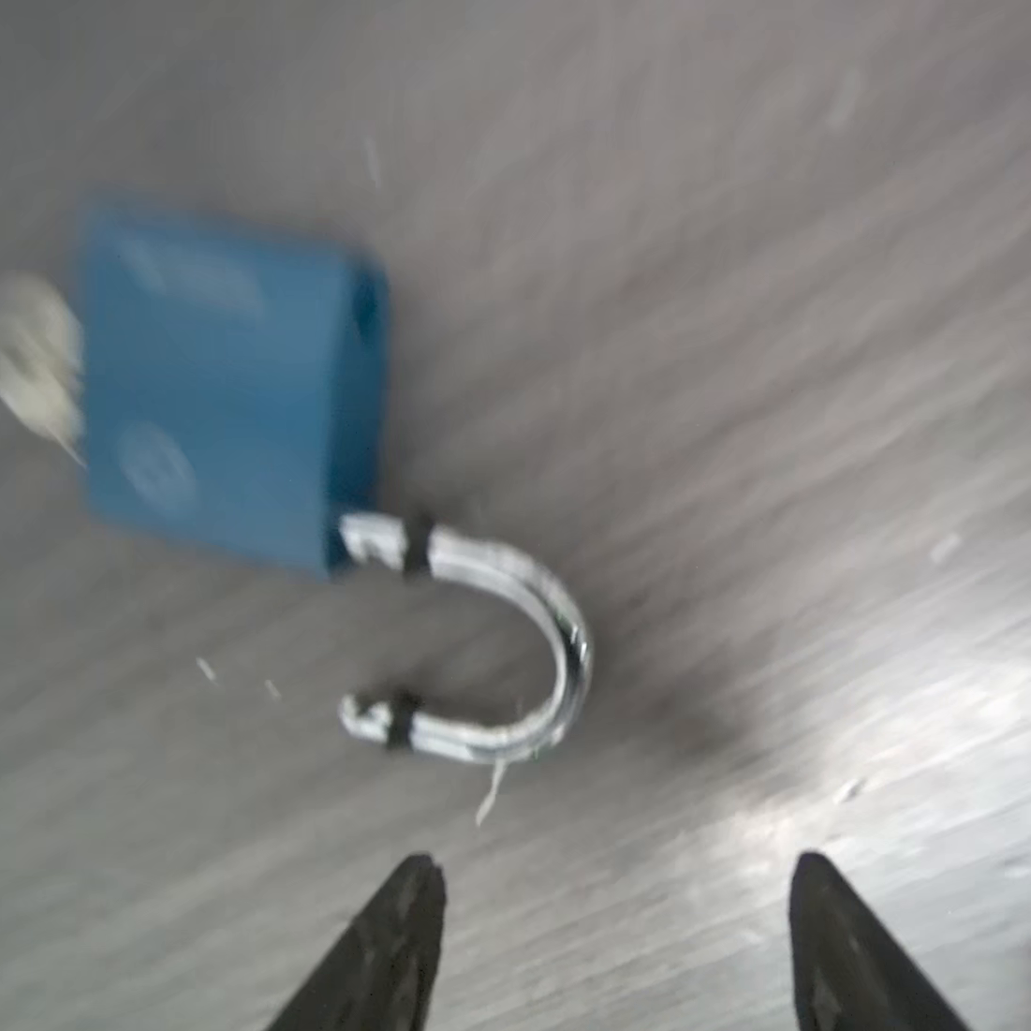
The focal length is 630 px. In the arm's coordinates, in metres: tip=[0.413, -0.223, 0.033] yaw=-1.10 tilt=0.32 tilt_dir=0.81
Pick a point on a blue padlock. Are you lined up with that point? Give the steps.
Blue padlock: at (232, 325)
Going straight down, the gripper lands at: (615, 812)
Offset right in the picture ≈ -0.052 m
Offset up in the picture ≈ 0.078 m
Picture right, in the arm's axes = (cos(yaw), sin(yaw)) = (cos(-1.10), sin(-1.10)) = (0.454, -0.891)
Picture up, in the arm's axes = (-sin(yaw), cos(yaw)) = (0.891, 0.454)
Move = offset right × picture right + offset up × picture up = -0.052 × (0.454, -0.891) + 0.078 × (0.891, 0.454) = (0.046, 0.082) m
Target = tip + move = (0.413, -0.223) + (0.046, 0.082) = (0.459, -0.141) m
Distance to move = √(0.046² + 0.082²) = 0.094 m
Lined up (within 0.02 m)? 0.094 ≥ 0.02, so no
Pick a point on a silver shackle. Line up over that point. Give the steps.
Silver shackle: at (488, 567)
Going straight down, the gripper lands at: (615, 812)
Offset right in the picture ≈ -0.020 m
Offset up in the picture ≈ 0.044 m
Picture right, in the arm's axes = (cos(yaw), sin(yaw)) = (cos(-1.10), sin(-1.10)) = (0.454, -0.891)
Picture up, in the arm's axes = (-sin(yaw), cos(yaw)) = (0.891, 0.454)
Move = offset right × picture right + offset up × picture up = -0.020 × (0.454, -0.891) + 0.044 × (0.891, 0.454) = (0.030, 0.038) m
Target = tip + move = (0.413, -0.223) + (0.030, 0.038) = (0.443, -0.185) m
Distance to move = √(0.030² + 0.038²) = 0.048 m
Lined up before the move (within 0.02 m)? 0.048 ≥ 0.02, so no
